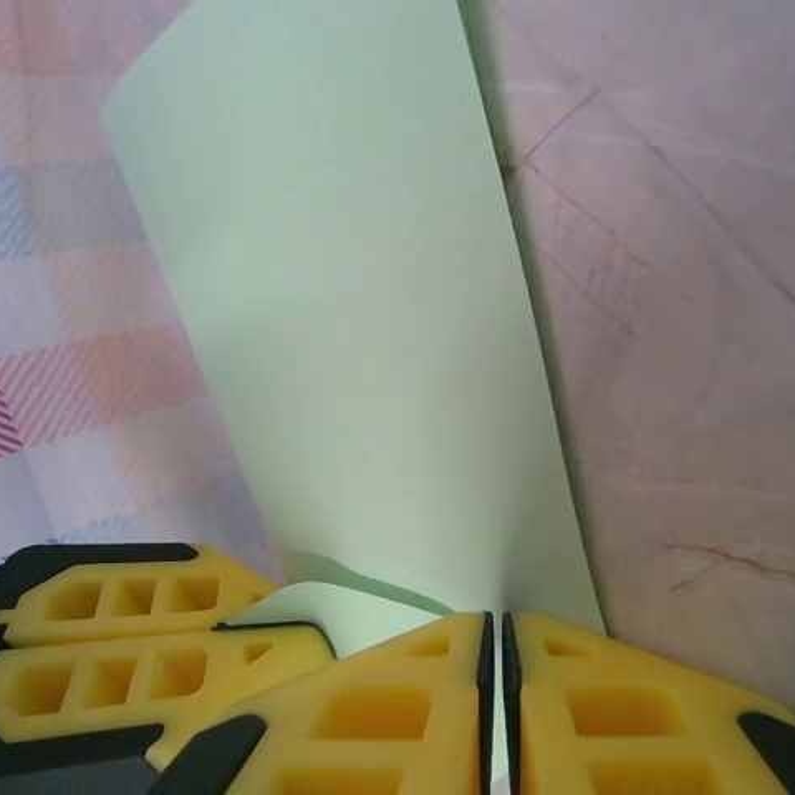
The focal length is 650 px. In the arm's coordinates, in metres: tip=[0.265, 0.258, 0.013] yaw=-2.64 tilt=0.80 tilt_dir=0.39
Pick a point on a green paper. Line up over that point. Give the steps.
Green paper: pixel (302, 141)
Spot straight below the gripper: (517, 631)
Offset right in the image ≈ -0.046 m
Offset up in the image ≈ 0.068 m
Image right, in the arm's axes = (cos(yaw), sin(yaw)) = (cos(-2.64), sin(-2.64)) = (-0.877, -0.481)
Image up, in the arm's axes = (-sin(yaw), cos(yaw)) = (0.481, -0.877)
Move = offset right · image right + offset up · image up = -0.046 · (-0.877, -0.481) + 0.068 · (0.481, -0.877) = (0.073, -0.038) m
Target = tip + move = (0.265, 0.258) + (0.073, -0.038) = (0.338, 0.220) m
Length of the move = √(0.073² + (-0.038)²) = 0.082 m
Lined up already (within 0.02 m)? 0.082 ≥ 0.02, so no
